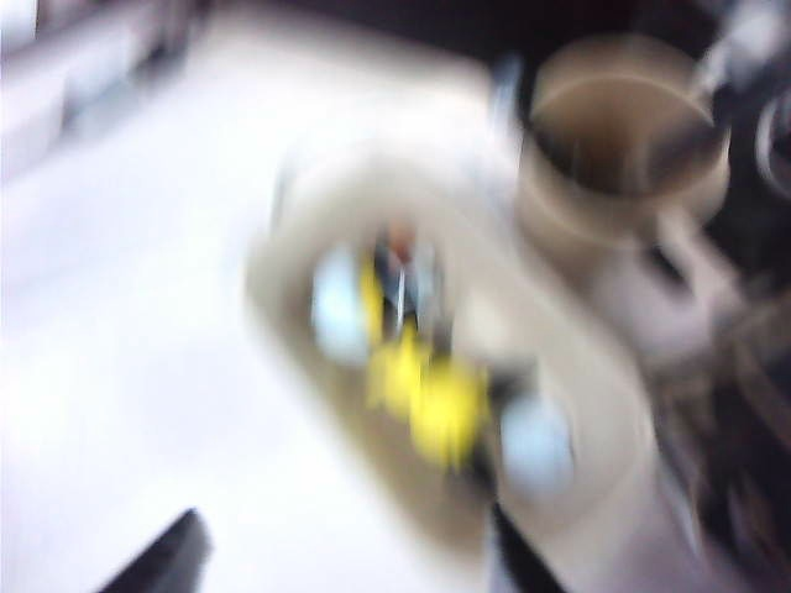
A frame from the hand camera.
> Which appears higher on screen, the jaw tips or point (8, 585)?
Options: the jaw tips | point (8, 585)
the jaw tips
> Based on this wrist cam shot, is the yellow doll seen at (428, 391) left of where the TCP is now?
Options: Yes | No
No
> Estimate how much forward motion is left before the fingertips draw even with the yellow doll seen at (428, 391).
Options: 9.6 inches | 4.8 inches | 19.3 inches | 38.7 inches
4.8 inches
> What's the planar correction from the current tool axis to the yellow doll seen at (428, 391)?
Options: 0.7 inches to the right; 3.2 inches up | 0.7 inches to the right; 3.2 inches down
0.7 inches to the right; 3.2 inches down
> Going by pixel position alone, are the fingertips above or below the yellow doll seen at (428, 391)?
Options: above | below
below
